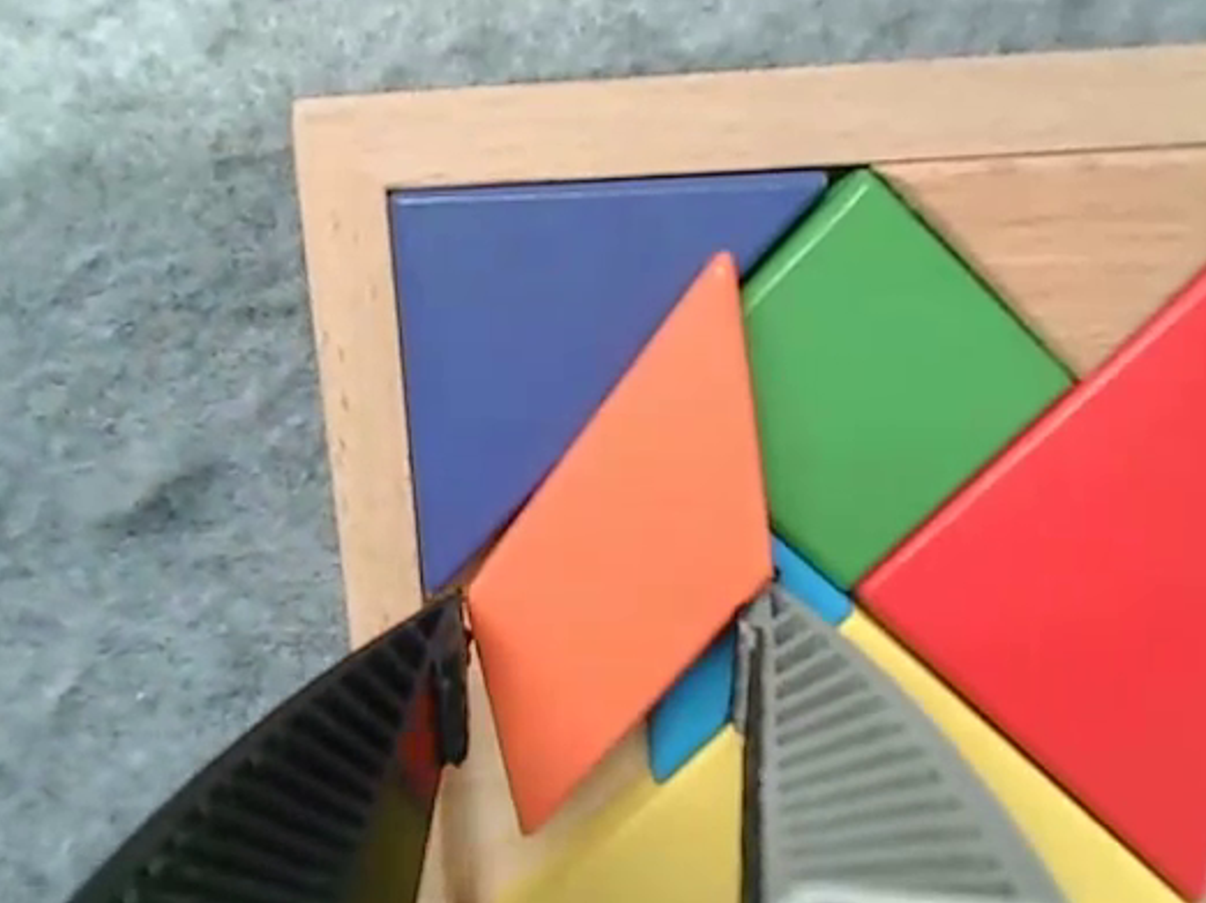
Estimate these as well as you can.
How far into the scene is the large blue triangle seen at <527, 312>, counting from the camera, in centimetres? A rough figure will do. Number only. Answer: 11
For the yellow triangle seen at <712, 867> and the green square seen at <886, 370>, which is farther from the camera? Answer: yellow triangle
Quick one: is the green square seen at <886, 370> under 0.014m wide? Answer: no
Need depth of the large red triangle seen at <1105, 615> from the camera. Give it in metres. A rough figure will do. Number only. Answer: 0.12
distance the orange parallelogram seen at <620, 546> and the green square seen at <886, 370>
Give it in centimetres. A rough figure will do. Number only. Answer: 3
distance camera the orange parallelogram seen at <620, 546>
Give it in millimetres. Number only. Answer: 118
